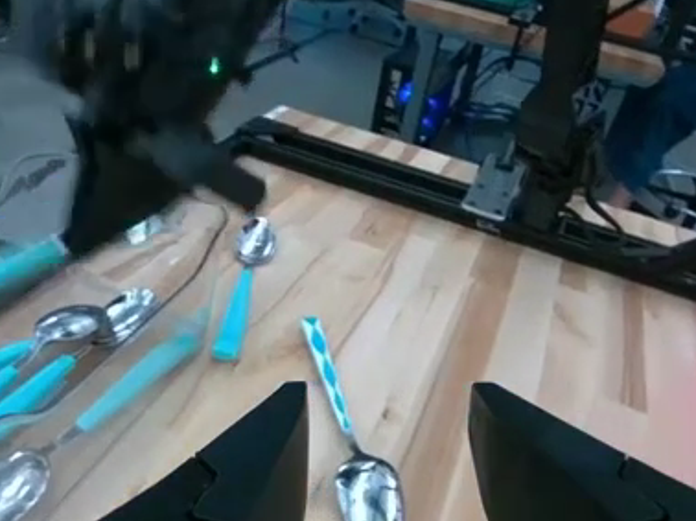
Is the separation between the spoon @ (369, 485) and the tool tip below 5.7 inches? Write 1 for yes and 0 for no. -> 0
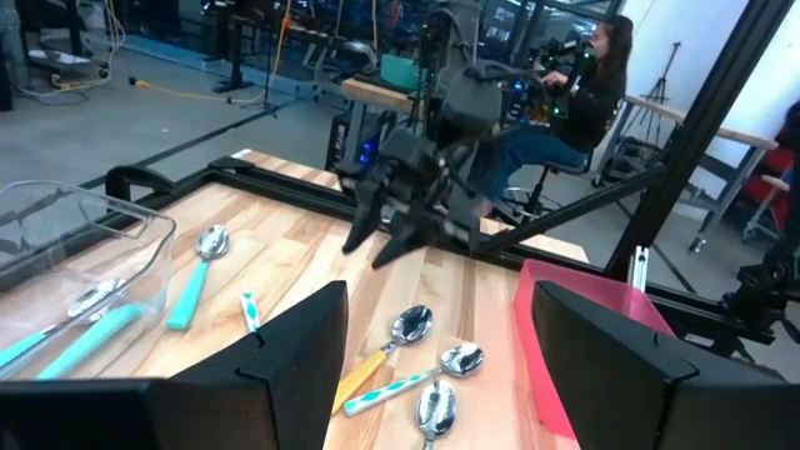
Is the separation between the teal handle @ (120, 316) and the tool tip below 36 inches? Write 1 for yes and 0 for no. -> 1
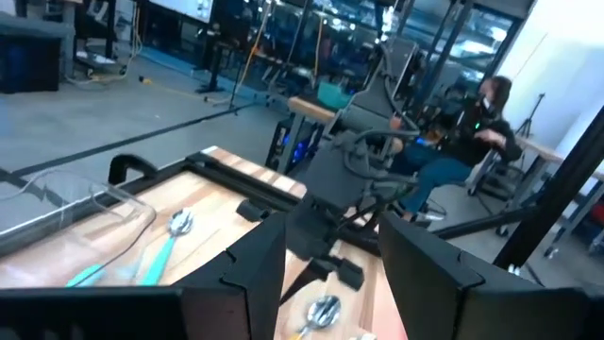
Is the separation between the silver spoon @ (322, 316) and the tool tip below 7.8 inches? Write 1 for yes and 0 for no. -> 0
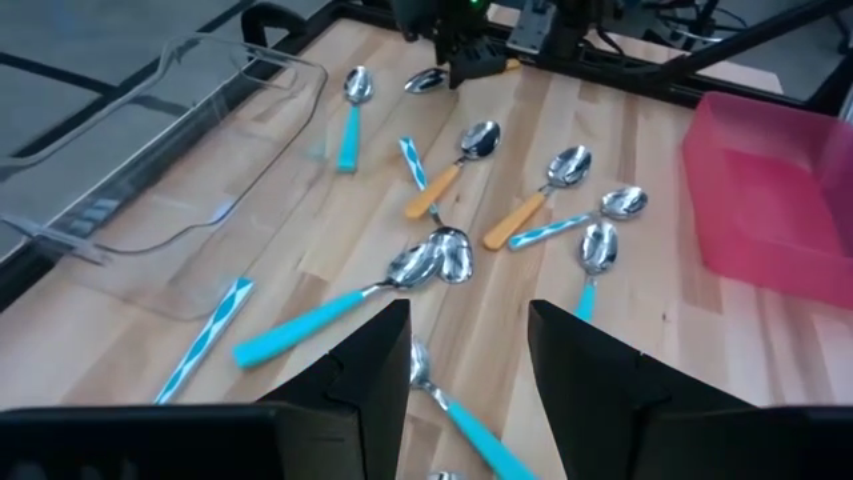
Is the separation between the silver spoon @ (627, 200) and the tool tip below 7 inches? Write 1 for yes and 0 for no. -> 0
